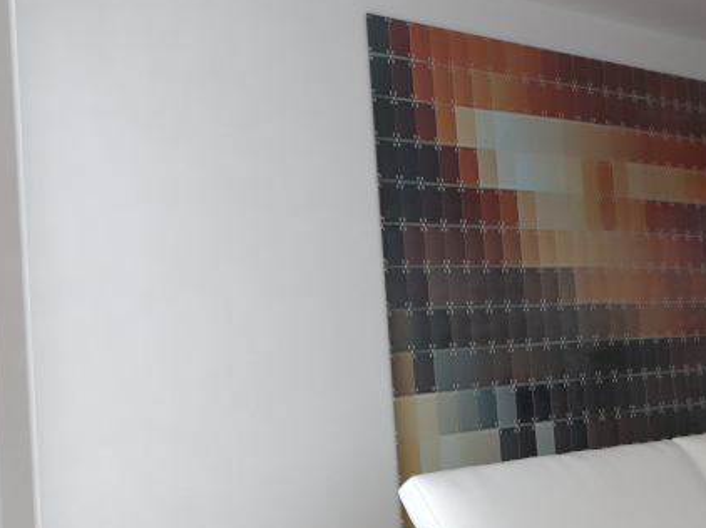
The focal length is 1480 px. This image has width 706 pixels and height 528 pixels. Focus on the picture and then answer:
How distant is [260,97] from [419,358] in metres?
1.05

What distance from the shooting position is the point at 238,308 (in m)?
4.44

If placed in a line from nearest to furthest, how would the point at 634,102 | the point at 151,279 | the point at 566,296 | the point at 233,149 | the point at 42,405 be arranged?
the point at 42,405 → the point at 151,279 → the point at 233,149 → the point at 566,296 → the point at 634,102

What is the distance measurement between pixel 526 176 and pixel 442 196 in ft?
1.65

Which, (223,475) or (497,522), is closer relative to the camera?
(497,522)

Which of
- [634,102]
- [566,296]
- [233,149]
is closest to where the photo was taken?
[233,149]

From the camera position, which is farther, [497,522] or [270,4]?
[270,4]

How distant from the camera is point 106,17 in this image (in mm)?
4200

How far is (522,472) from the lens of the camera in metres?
4.19

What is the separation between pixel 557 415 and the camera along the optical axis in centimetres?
550

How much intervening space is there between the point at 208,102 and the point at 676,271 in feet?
8.44

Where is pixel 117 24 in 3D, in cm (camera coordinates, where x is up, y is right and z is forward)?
(68, -66, 423)

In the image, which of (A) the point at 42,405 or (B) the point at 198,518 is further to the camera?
(B) the point at 198,518

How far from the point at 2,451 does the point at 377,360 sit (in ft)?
5.14

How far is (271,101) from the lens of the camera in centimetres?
463

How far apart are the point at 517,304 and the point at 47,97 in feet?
6.76

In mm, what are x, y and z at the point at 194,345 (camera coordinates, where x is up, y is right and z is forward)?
(-234, -453, 4306)

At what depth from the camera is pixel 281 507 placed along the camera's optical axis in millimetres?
4479

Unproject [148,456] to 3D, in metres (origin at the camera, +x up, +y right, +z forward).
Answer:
(-0.53, -0.56, 4.14)

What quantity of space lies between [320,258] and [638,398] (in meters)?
1.81

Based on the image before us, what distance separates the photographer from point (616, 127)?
600 centimetres

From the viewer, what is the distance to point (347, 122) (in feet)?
16.0

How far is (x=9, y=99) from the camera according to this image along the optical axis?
370cm
